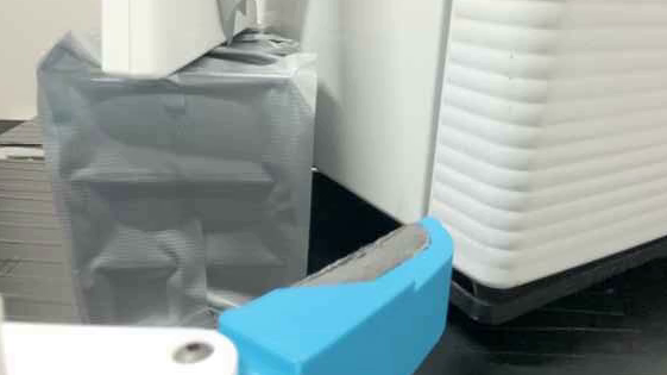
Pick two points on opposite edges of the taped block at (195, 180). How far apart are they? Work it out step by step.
Real size ≈ 9.1 cm
Opposite edges: (52, 183), (309, 179)
Apparent size = √((309 − 52)² + (183 − 179)²) = 257 px
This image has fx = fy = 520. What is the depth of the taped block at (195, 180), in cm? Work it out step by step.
Distance from the camera = focal length × real size ÷ apparent size = 520 × 9.1 ÷ 257 = 18.4 cm
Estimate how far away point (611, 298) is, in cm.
25.0
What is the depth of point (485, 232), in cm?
18.2
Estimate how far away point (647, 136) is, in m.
0.195
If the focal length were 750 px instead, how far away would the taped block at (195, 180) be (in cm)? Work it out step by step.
Distance from the camera = focal length × real size ÷ apparent size = 750 × 9.1 ÷ 257 = 26.6 cm
